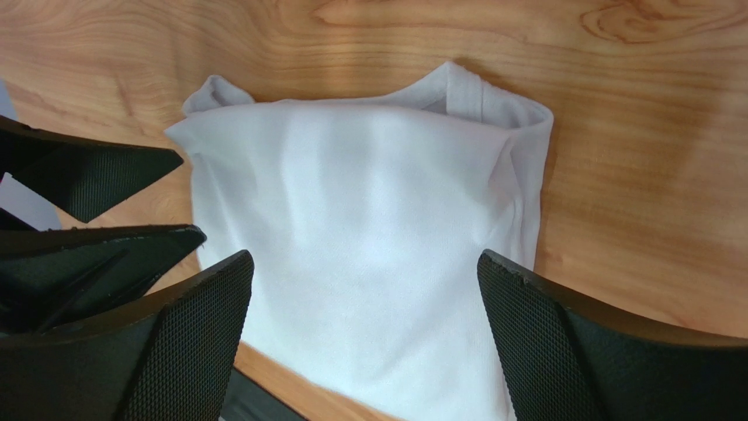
**Question:** Please report the distance between the lens and the white t-shirt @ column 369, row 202. Report lengths in mm.
**Answer:** The depth is 193 mm.

